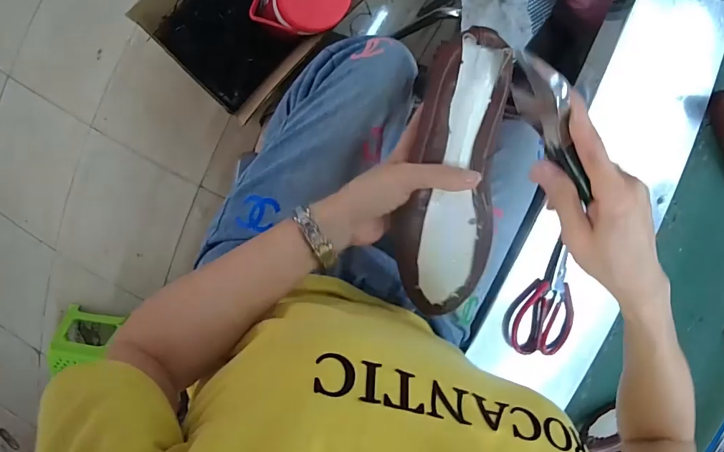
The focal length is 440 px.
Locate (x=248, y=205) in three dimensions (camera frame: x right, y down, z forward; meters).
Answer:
(-0.130, -0.022, 0.489)

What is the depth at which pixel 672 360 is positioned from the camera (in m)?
0.28

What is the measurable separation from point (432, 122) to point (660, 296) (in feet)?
0.77

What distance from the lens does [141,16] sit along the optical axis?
2.490ft

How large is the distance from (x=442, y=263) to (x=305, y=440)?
0.799 ft

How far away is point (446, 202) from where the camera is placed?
1.211 feet

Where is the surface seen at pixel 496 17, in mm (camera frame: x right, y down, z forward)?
(240, -396, 735)

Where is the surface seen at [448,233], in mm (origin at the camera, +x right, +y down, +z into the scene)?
(75, 7, 378)

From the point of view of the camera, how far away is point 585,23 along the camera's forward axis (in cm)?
86.4

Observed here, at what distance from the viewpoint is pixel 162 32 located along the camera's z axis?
2.849ft

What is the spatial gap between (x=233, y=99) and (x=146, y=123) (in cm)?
32.2

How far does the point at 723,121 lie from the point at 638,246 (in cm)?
57.2

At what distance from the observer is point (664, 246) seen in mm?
624

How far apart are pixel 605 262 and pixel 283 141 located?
14.23 inches

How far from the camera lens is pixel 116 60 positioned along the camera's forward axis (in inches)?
39.88

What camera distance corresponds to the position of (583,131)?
246 mm

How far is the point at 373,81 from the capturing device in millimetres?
472
